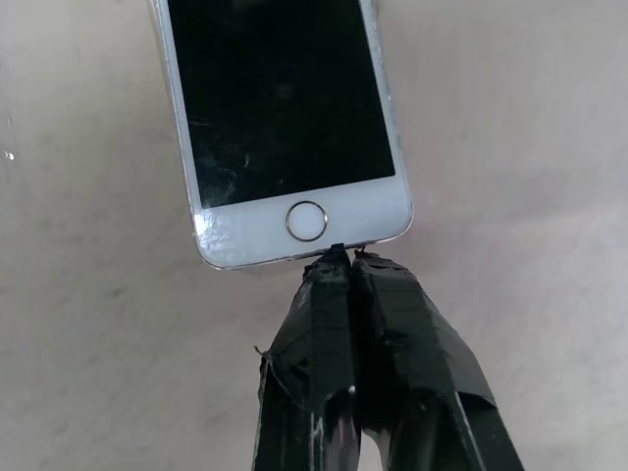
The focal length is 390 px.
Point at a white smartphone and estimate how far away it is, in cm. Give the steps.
Position in the image: (295, 171)
Endpoints: (180, 137), (390, 102)
Apparent span = sqrt((390 - 180)**2 + (137 - 102)**2) = 213 px
True span ~ 5.8 cm
Distance = focal length * true span / apparent span = 390 * 5.8 / 213 = 10.6 cm
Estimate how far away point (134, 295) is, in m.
0.114
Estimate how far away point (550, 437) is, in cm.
12.8
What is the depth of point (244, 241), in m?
0.101
